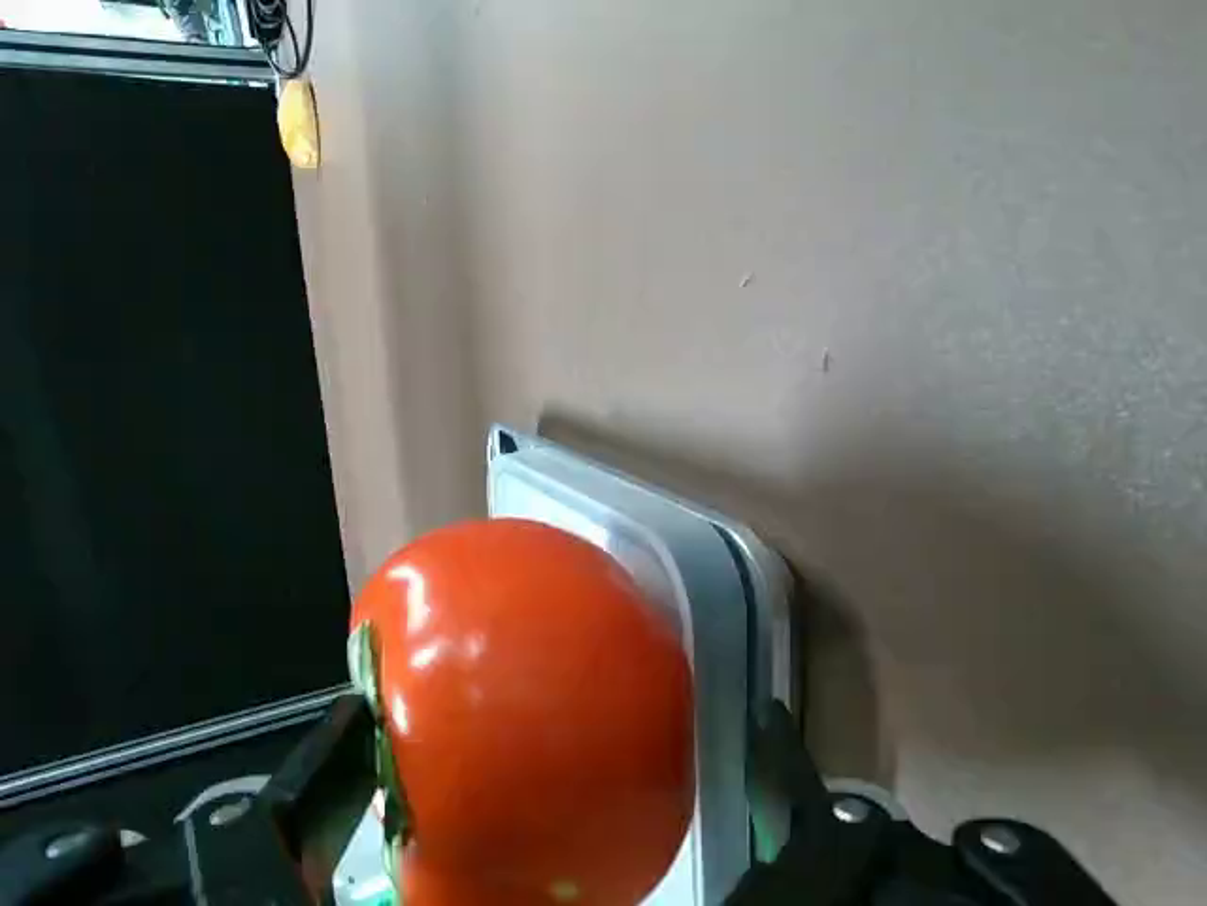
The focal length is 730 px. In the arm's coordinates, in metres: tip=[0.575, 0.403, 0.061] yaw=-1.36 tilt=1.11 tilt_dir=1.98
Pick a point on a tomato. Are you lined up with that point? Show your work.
Tomato: pixel (530, 687)
Going straight down, the gripper lands at: (792, 641)
Offset right in the picture ≈ 0.022 m (measured parallel to the ground, though from here the point appears left of the landing spot)
Offset up in the picture ≈ 0.024 m (measured parallel to the ground, though from here the point appears below the landing spot)
Picture right, in the arm's axes = (cos(yaw), sin(yaw)) = (cos(-1.36), sin(-1.36)) = (0.209, -0.978)
Picture up, in the arm's axes = (-sin(yaw), cos(yaw)) = (0.978, 0.209)
Move = offset right × picture right + offset up × picture up = 0.022 × (0.209, -0.978) + 0.024 × (0.978, 0.209) = (0.028, -0.016) m
New position = tip + move = (0.575, 0.403) + (0.028, -0.016) = (0.603, 0.387) m
Length of the move = √(0.028² + (-0.016)²) = 0.032 m
Lined up (within 0.02 m)? 0.032 ≥ 0.02, so no
